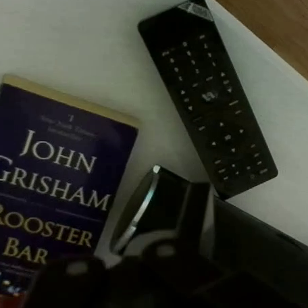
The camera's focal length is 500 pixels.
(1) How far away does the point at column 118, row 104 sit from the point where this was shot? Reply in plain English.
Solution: From where the picture was taken, the point at column 118, row 104 is about 42.0 centimeters away.
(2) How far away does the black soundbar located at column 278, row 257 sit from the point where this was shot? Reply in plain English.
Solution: From where the picture was taken, the black soundbar located at column 278, row 257 is about 40.6 centimeters away.
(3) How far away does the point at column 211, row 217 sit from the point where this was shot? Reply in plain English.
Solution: From where the picture was taken, the point at column 211, row 217 is about 14.3 centimeters away.
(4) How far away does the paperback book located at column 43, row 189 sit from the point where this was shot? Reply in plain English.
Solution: From where the picture was taken, the paperback book located at column 43, row 189 is about 41.3 centimeters away.
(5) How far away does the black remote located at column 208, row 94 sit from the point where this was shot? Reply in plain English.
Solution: From where the picture was taken, the black remote located at column 208, row 94 is about 38.7 centimeters away.
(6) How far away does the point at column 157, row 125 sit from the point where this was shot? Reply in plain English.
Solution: From where the picture was taken, the point at column 157, row 125 is about 42.5 centimeters away.
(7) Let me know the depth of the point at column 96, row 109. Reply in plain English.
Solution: Judging by eye, the point at column 96, row 109 is 40.2 centimeters from the camera.
